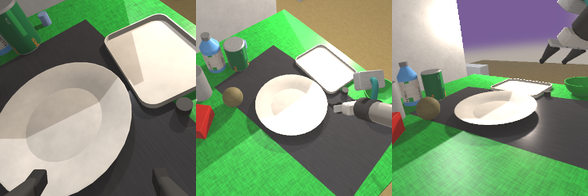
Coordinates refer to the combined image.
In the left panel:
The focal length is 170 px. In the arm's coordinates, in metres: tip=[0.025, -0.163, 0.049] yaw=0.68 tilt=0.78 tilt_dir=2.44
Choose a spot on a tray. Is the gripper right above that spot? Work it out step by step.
Tray: pixel (162, 60)
Where the gripper would land if lowered straight down: (129, 195)
Gap right in the image ≈ 0.076 m
Gap up in the image ≈ 0.219 m
Image right, in the arm's axes = (cos(yaw), sin(yaw)) = (cos(0.68), sin(0.68)) = (0.778, 0.629)
Image up, in the arm's axes = (-sin(yaw), cos(yaw)) = (-0.629, 0.778)
Move = gap right × image right + gap up × image up = 0.076 × (0.778, 0.629) + 0.219 × (-0.629, 0.778) = (-0.079, 0.218) m
Target = tip + move = (0.025, -0.163) + (-0.079, 0.218) = (-0.054, 0.055) m
Distance to move = √((-0.079)² + 0.218²) = 0.232 m
Lined up (within 0.02 m)? 0.232 ≥ 0.02, so no
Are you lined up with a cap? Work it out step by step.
Cap: pixel (183, 106)
Where the gripper would land if lowered straight down: (129, 195)
Gap right in the image ≈ 0.087 m
Gap up in the image ≈ 0.109 m
Image right, in the arm's axes = (cos(yaw), sin(yaw)) = (cos(0.68), sin(0.68)) = (0.778, 0.629)
Image up, in the arm's axes = (-sin(yaw), cos(yaw)) = (-0.629, 0.778)
Move = gap right × image right + gap up × image up = 0.087 × (0.778, 0.629) + 0.109 × (-0.629, 0.778) = (-0.001, 0.140) m
Target = tip + move = (0.025, -0.163) + (-0.001, 0.140) = (0.024, -0.023) m
Distance to move = √((-0.001)² + 0.140²) = 0.140 m
Lined up (within 0.02 m)? 0.140 ≥ 0.02, so no
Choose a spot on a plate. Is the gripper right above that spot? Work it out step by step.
Plate: pixel (62, 128)
Where the gripper would land if lowered straight down: (129, 195)
Gap right in the image ≈ -0.107 m
Gap up in the image ≈ 0.100 m
Image right, in the arm's axes = (cos(yaw), sin(yaw)) = (cos(0.68), sin(0.68)) = (0.778, 0.629)
Image up, in the arm's axes = (-sin(yaw), cos(yaw)) = (-0.629, 0.778)
Move = gap right × image right + gap up × image up = -0.107 × (0.778, 0.629) + 0.100 × (-0.629, 0.778) = (-0.146, 0.010) m
Target = tip + move = (0.025, -0.163) + (-0.146, 0.010) = (-0.121, -0.153) m
Distance to move = √((-0.146)² + 0.010²) = 0.146 m
Lined up (within 0.02 m)? 0.146 ≥ 0.02, so no
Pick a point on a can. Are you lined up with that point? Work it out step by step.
Can: pixel (12, 25)
Where the gripper would land if lowered straight down: (129, 195)
Gap right in the image ≈ -0.223 m
Gap up in the image ≈ 0.321 m
Image right, in the arm's axes = (cos(yaw), sin(yaw)) = (cos(0.68), sin(0.68)) = (0.778, 0.629)
Image up, in the arm's axes = (-sin(yaw), cos(yaw)) = (-0.629, 0.778)
Move = gap right × image right + gap up × image up = -0.223 × (0.778, 0.629) + 0.321 × (-0.629, 0.778) = (-0.375, 0.109) m
Target = tip + move = (0.025, -0.163) + (-0.375, 0.109) = (-0.350, -0.054) m
Distance to move = √((-0.375)² + 0.109²) = 0.391 m
Lined up (within 0.02 m)? 0.391 ≥ 0.02, so no
